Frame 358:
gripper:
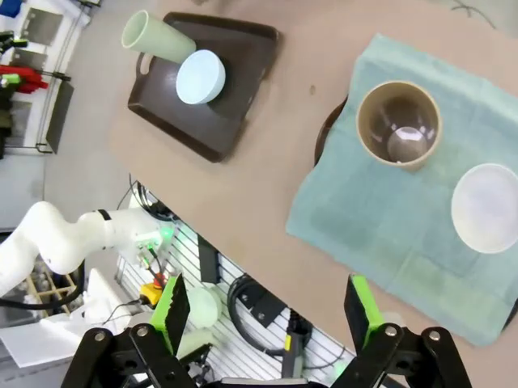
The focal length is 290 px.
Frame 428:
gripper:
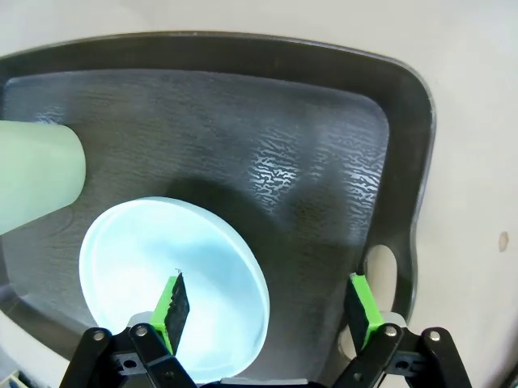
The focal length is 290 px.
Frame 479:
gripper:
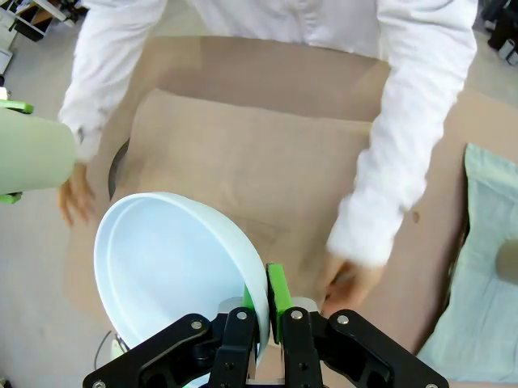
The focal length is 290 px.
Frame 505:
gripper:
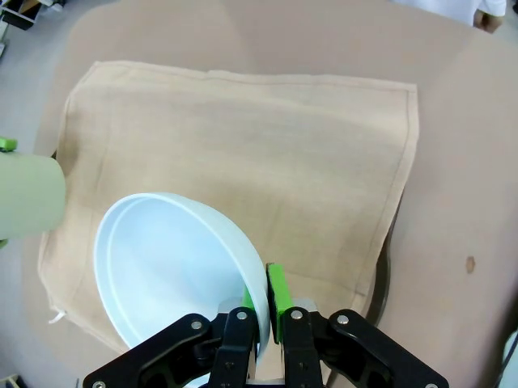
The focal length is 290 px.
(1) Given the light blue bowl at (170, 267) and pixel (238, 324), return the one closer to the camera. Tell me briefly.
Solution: The closer one is pixel (238, 324).
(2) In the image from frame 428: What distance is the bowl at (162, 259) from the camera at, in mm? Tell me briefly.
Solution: It's roughly 151 mm from the lens.
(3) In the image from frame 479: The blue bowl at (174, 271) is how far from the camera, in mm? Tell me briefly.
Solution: 166 mm or so.
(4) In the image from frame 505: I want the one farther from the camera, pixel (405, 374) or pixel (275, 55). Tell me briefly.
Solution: Pixel (275, 55) lies farther out.
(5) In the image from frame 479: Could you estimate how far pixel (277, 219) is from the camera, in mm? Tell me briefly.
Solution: I'd estimate 425 mm.
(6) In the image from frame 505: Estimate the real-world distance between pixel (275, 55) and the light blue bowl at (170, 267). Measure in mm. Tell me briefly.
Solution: Roughly 221 mm in a straight line.
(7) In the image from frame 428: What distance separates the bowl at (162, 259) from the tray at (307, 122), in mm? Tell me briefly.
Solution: Somewhere around 112 mm.
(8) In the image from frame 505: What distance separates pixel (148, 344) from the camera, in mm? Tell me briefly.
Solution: The depth is 88 mm.
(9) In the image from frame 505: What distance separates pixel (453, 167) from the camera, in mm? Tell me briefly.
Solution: 221 mm from the camera.
